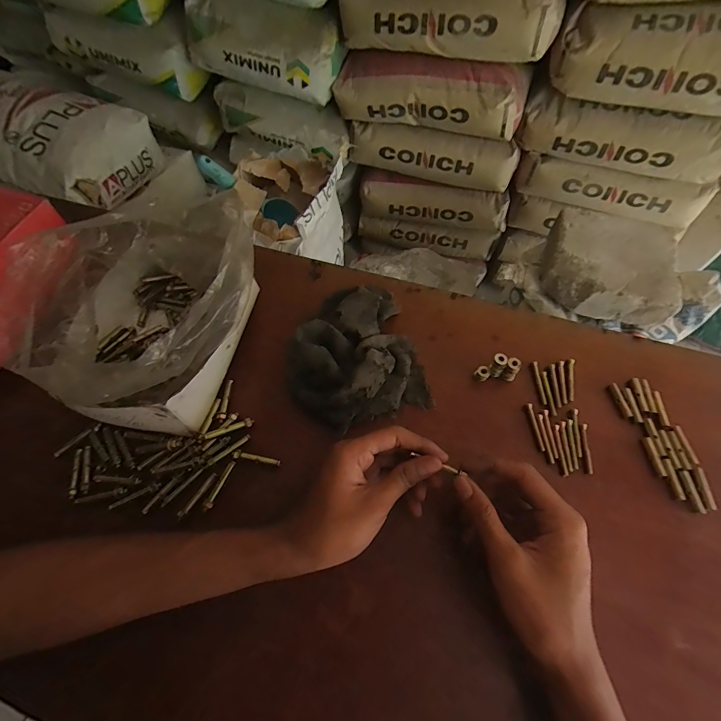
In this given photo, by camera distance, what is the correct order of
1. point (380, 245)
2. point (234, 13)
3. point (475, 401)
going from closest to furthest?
point (475, 401) < point (234, 13) < point (380, 245)

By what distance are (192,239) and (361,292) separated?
0.192m

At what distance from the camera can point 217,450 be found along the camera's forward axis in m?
0.356

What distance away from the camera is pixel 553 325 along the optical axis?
41.7 centimetres

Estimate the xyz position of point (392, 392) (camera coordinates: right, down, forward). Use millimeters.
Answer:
(33, 33, 376)

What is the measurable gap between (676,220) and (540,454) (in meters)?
0.838

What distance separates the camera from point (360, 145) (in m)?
0.906

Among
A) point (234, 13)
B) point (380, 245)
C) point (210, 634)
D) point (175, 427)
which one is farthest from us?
point (380, 245)

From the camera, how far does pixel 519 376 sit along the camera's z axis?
39.3 cm

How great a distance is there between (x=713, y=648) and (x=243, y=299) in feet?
1.609

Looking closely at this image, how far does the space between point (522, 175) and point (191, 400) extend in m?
0.906

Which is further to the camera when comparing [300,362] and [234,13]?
[234,13]

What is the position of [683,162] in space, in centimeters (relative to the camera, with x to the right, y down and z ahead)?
(64.3, -39.4, 73.3)

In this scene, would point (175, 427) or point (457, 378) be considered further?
point (457, 378)

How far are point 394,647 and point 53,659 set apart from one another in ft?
0.838

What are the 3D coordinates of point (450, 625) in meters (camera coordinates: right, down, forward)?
(0.072, 0.211, 0.293)

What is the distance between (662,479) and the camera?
0.343 m

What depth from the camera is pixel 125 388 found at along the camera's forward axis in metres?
0.308

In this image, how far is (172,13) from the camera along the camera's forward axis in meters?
0.851

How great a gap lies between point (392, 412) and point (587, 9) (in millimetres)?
826

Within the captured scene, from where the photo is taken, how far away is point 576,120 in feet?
2.485

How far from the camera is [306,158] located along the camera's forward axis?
28.18 inches

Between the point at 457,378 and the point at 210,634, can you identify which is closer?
the point at 210,634
